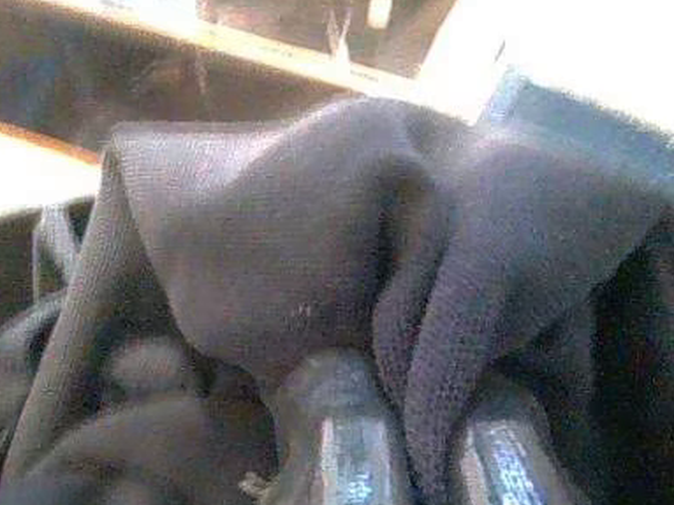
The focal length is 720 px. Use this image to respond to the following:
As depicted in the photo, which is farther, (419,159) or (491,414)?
(419,159)

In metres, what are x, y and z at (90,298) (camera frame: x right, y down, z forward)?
(-0.043, 0.008, 0.124)

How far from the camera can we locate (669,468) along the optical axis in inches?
3.58

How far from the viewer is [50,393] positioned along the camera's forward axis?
127mm

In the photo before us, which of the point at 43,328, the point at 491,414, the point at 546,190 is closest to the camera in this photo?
the point at 491,414

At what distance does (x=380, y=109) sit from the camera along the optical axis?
104 mm

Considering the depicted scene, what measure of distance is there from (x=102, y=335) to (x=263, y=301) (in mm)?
46

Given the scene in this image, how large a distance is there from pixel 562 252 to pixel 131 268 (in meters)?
0.071

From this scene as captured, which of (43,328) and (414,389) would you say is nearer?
(414,389)

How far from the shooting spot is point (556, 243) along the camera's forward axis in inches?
3.40

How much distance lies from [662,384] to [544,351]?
0.062 ft

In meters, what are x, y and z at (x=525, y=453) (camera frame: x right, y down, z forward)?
(0.018, 0.019, 0.067)

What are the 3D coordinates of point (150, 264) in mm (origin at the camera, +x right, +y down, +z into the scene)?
(-31, 2, 118)

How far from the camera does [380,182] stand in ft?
0.300

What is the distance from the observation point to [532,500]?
0.062 meters

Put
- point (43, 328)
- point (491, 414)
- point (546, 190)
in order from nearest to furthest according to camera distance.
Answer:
1. point (491, 414)
2. point (546, 190)
3. point (43, 328)

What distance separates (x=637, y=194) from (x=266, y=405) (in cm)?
5.8

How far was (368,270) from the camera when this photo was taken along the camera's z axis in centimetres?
8.8

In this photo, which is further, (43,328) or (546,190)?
(43,328)

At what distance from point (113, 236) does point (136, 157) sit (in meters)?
0.014

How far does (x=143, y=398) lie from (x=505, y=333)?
6.5cm

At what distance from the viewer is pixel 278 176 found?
0.325 feet

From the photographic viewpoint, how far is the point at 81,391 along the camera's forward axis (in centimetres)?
12.7
